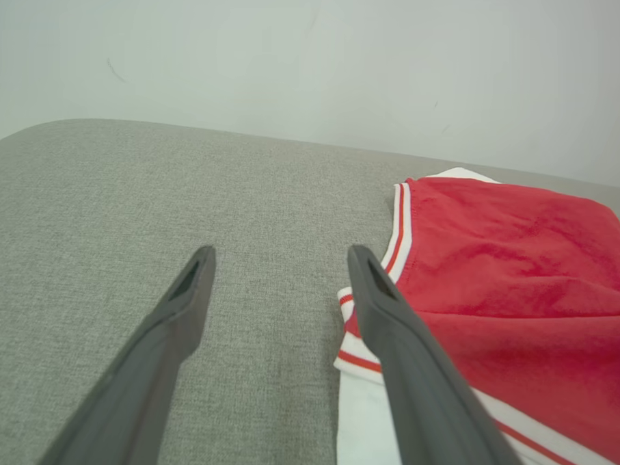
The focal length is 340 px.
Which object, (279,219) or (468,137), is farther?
(468,137)

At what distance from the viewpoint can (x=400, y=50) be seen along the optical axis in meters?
0.527

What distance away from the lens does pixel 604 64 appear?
0.567m

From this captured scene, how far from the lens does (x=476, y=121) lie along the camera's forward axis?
1.989ft

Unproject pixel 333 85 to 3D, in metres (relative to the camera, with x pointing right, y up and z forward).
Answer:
(0.037, 0.242, 0.547)

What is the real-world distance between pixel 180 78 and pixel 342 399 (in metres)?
0.535

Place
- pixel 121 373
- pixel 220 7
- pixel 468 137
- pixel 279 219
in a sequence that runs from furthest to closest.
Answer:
pixel 468 137 > pixel 220 7 > pixel 279 219 > pixel 121 373

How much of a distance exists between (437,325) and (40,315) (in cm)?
20.2

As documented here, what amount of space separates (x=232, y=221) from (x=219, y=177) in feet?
0.225

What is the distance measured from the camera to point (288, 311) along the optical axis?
187 mm

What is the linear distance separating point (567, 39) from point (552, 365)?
59.1cm

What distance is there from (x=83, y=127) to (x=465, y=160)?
0.623 metres

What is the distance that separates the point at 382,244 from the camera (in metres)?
0.249

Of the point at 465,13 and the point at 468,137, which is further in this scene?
the point at 468,137

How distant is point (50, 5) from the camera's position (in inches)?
17.10

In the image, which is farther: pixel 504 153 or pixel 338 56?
pixel 504 153

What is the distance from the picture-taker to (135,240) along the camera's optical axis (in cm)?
20.9

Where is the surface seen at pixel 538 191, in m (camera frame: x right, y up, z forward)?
(0.194, 0.035, 0.298)

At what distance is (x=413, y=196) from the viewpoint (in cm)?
29.2

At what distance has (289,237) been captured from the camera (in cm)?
23.6

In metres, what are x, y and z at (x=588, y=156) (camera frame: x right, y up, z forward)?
(0.528, 0.145, 0.664)

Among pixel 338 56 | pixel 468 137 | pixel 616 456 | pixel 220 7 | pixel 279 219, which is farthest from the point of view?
pixel 468 137

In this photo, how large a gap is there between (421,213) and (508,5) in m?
0.448
